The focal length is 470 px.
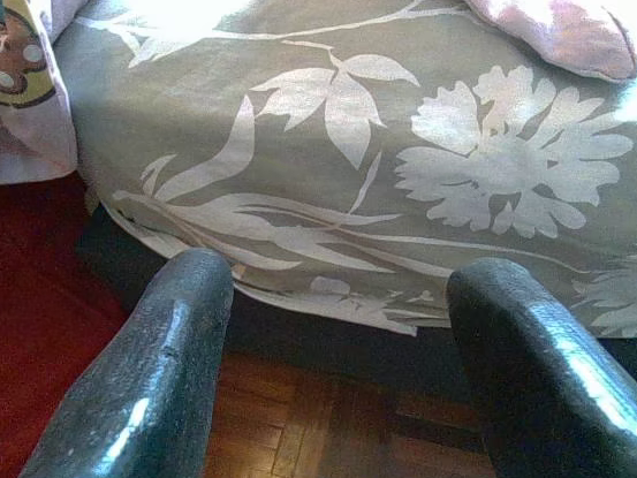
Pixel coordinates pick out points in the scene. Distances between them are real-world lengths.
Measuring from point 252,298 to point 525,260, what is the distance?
22.2cm

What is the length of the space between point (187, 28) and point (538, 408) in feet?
0.91

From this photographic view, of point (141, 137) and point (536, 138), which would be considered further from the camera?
point (141, 137)

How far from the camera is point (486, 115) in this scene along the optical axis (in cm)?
23.7

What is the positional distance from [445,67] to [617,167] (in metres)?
0.10

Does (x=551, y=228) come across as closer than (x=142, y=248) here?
Yes

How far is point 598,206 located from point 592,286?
2.68 inches

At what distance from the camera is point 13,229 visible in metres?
0.40

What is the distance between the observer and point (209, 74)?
0.27 metres

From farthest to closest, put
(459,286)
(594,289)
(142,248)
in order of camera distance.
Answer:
(142,248) > (594,289) > (459,286)

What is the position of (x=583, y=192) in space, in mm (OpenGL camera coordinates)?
(132, 23, -235)

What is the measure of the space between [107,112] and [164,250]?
0.14 m

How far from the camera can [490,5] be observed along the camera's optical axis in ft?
0.76

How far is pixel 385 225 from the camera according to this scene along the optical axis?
29.0 centimetres

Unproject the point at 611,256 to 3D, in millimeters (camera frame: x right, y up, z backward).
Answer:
(159, -10, -255)

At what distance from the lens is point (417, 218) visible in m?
0.28

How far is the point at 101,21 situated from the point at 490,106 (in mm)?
234

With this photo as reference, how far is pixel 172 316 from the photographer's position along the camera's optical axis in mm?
69

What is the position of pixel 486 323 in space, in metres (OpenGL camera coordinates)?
(0.031, -0.016, -0.086)

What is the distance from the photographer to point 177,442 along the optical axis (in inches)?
2.43

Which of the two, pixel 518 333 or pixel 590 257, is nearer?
pixel 518 333

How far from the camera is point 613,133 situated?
0.729 ft

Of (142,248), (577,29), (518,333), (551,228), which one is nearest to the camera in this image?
(518,333)
